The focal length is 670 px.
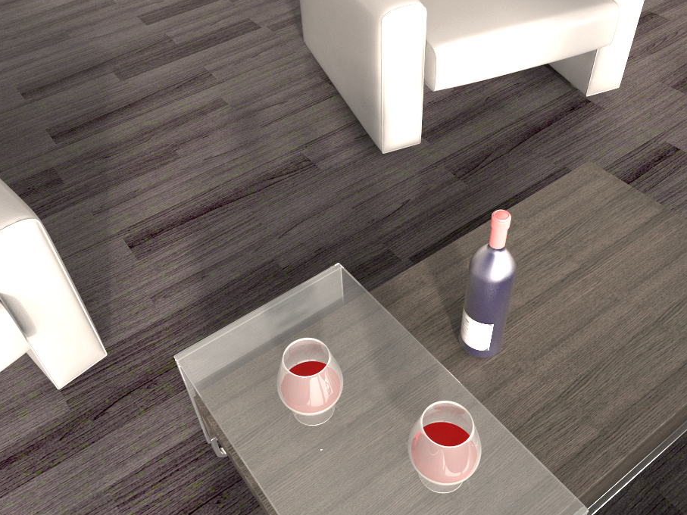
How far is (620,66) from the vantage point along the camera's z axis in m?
2.34

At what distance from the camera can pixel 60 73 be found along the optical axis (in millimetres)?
2733

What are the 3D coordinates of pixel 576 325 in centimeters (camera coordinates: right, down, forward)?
(50, 14, 144)

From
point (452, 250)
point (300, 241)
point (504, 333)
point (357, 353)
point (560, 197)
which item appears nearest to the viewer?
point (357, 353)

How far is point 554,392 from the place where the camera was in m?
1.34

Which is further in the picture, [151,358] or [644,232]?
[151,358]

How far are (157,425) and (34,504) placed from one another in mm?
303

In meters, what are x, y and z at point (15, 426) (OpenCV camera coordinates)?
(-0.79, 0.41, 1.62)

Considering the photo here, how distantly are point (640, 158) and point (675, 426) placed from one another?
42.8 inches

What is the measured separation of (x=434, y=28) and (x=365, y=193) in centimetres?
54

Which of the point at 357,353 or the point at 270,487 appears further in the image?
the point at 357,353

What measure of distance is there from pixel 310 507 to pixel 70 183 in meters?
1.57

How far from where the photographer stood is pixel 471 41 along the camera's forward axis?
1970 mm

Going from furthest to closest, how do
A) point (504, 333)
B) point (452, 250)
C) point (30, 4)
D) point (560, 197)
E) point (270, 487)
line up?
point (30, 4) > point (560, 197) > point (452, 250) > point (504, 333) > point (270, 487)

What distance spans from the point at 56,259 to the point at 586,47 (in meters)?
1.69

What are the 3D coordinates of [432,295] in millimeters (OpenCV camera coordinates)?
(201, 86, 1517)

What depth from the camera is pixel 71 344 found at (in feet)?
5.21

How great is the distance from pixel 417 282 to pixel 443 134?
3.08 feet

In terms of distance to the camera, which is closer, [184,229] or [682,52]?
[184,229]

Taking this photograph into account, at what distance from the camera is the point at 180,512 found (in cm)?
146

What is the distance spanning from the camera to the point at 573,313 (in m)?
1.47

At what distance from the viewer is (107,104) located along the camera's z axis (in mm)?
2555

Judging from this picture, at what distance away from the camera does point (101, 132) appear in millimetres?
2433
